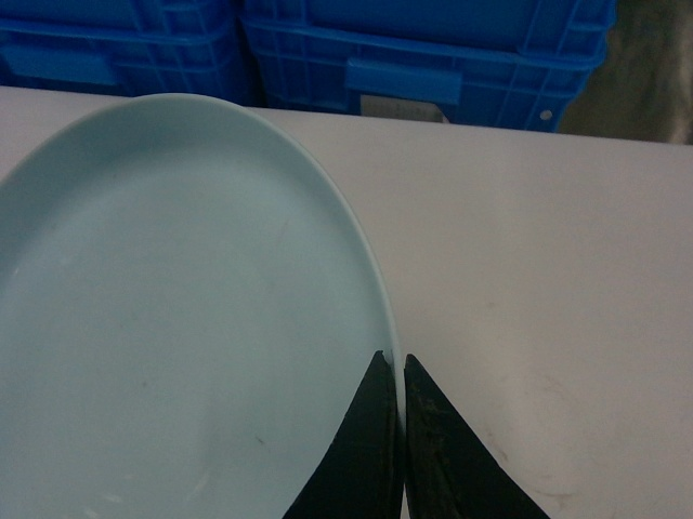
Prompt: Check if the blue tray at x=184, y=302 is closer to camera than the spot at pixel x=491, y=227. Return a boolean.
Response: true

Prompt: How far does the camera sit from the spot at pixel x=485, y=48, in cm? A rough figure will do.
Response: roughly 37 cm

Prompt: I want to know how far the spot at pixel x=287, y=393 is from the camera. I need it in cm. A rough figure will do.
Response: roughly 12 cm

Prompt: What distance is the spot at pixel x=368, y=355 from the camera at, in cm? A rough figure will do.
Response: roughly 11 cm

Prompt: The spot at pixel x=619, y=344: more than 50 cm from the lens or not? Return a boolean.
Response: false

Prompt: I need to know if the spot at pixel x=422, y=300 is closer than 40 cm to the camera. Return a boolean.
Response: true

